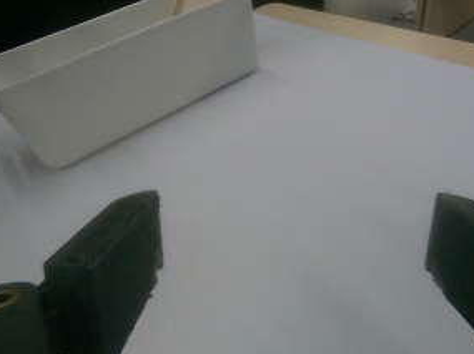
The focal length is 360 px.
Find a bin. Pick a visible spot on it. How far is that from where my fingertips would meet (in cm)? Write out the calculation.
Where the fingertips would meet: at (290, 207), depth ~ 11.2 cm
Bin: at (118, 78), depth ~ 34.3 cm
Forward = object depth - fingertip depth = 34.3 - 11.2 = 23.1 cm
Right of the fingertips ~ -14.5 cm
Down from the fingertips ~ -10.9 cm
Distance = sqrt(forward**2 + right**2 + down**2) = sqrt(23.1**2 + (-14.5)**2 + (-10.9)**2) = 29.4 cm
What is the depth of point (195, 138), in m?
0.360
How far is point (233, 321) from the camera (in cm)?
21.7
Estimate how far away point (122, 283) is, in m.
0.074
